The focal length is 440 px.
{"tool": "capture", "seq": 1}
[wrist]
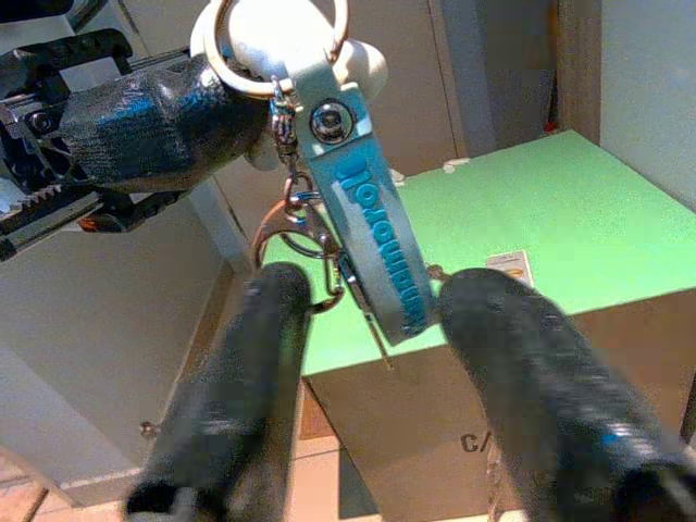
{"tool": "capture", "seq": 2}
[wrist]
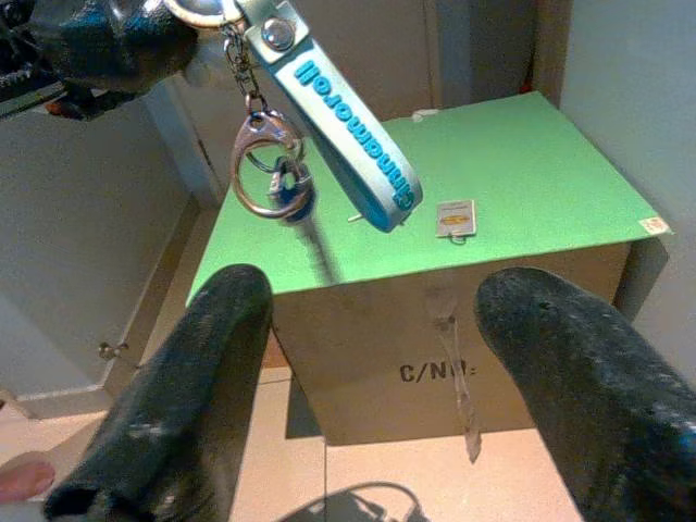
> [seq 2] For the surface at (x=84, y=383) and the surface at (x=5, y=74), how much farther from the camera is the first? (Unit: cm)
88.0 cm
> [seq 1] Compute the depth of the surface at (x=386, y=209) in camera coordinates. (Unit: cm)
9.7 cm
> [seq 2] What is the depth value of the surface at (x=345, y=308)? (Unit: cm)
61.5 cm
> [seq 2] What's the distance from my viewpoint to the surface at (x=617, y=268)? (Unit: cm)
55.6 cm
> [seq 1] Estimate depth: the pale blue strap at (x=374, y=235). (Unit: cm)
9.9 cm
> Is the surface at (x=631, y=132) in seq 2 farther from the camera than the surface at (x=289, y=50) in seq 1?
yep
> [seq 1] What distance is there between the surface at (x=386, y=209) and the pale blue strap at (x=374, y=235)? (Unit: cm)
0.7 cm
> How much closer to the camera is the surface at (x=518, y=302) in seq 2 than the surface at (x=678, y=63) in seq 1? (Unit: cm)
41.8 cm
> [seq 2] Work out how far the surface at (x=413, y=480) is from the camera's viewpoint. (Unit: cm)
80.7 cm
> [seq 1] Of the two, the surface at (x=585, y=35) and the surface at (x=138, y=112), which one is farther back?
the surface at (x=585, y=35)
